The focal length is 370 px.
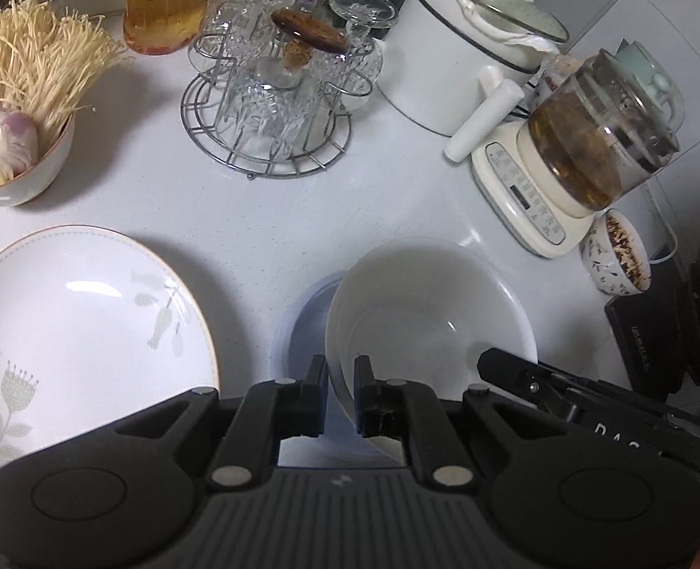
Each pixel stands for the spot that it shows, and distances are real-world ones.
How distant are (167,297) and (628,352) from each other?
547mm

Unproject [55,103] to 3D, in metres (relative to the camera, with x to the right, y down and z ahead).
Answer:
(-0.202, -0.123, 0.176)

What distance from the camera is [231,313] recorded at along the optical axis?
10.15 inches

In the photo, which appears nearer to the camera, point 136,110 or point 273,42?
point 273,42

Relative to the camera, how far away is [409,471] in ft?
0.205

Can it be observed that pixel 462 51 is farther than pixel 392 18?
Yes

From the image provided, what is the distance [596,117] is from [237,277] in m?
0.387

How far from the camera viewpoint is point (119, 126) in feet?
0.893

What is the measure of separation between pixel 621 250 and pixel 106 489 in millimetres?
610

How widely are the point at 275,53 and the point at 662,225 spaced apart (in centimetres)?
92.7

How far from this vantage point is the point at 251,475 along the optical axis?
0.061m

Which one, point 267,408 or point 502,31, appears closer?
point 267,408

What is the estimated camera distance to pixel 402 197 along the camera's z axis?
0.358m

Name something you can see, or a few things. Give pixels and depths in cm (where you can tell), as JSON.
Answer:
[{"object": "plain white bowl", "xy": [424, 313], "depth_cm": 20.7}, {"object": "cut onion", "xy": [8, 162]}, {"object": "small patterned cup", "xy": [615, 258], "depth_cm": 37.4}, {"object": "white kitchen counter", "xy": [193, 203], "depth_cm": 27.6}]

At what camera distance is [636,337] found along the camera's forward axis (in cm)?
43.0

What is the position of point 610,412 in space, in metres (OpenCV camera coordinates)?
(0.095, 0.047, 0.108)

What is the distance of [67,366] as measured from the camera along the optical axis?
0.629 ft

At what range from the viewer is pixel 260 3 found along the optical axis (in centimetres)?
23.3
